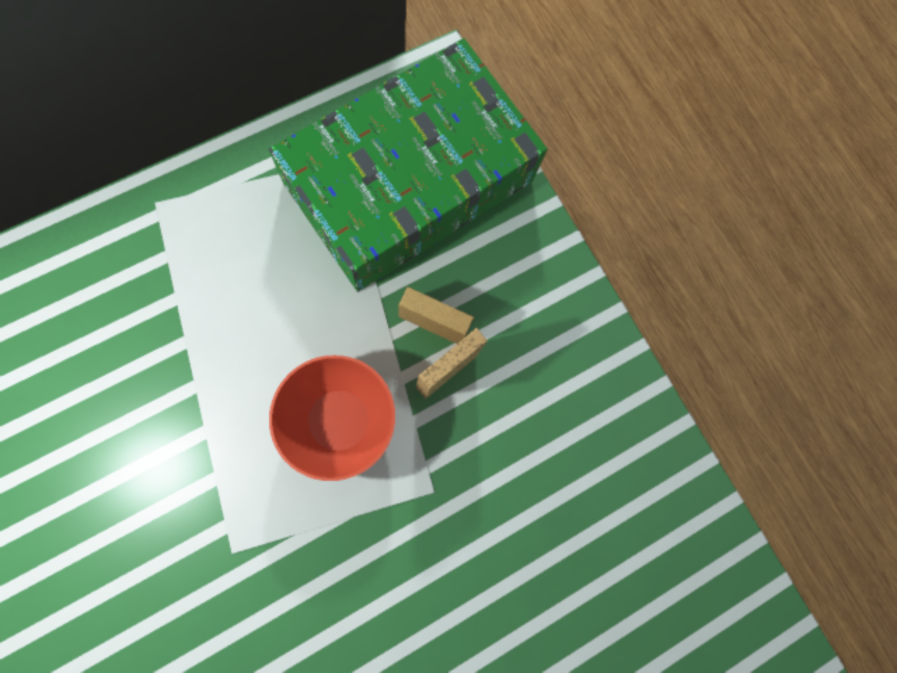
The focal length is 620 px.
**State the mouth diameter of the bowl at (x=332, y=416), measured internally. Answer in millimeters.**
116 millimetres

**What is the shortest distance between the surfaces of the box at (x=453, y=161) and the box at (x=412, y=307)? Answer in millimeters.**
38 millimetres

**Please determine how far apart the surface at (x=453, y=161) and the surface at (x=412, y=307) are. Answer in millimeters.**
158 millimetres

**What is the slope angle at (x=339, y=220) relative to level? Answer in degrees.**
0°

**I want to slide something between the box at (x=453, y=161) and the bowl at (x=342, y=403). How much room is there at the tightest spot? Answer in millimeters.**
82 millimetres

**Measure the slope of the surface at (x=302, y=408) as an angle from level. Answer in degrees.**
45°

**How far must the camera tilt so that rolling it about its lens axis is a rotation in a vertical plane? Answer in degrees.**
78°

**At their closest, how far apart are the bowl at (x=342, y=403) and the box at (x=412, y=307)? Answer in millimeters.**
70 millimetres

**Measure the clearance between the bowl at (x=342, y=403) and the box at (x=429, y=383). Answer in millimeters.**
29 millimetres

